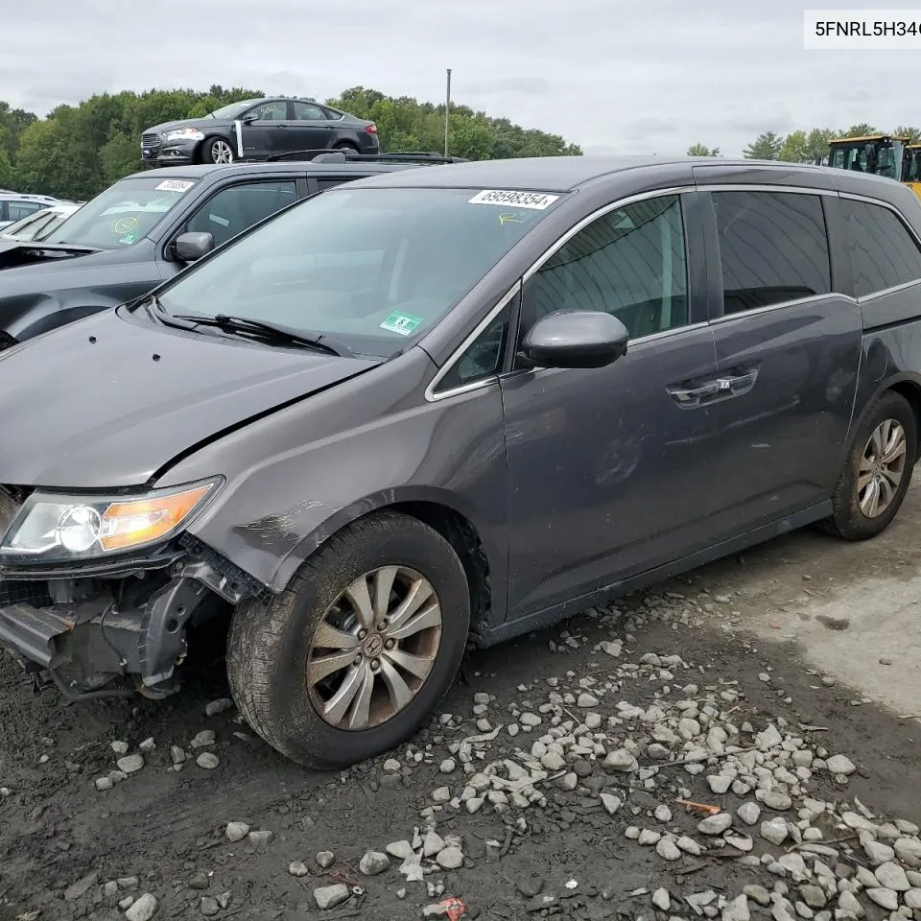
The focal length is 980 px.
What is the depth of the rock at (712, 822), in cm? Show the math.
Opposite edges: (697, 829), (732, 817)
Actual span ≈ 10.0 cm
Span in pixels = √((732 − 697)² + (829 − 817)²) = 37 px
Distance from the camera = focal length × actual span ÷ span in pixels = 980 × 10.0 ÷ 37 = 264.9 cm
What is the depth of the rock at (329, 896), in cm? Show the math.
Opposite edges: (314, 899), (351, 892)
Actual span ≈ 9.2 cm
Span in pixels = √((351 − 314)² + (899 − 892)²) = 38 px
Distance from the camera = focal length × actual span ÷ span in pixels = 980 × 9.2 ÷ 38 = 237.3 cm
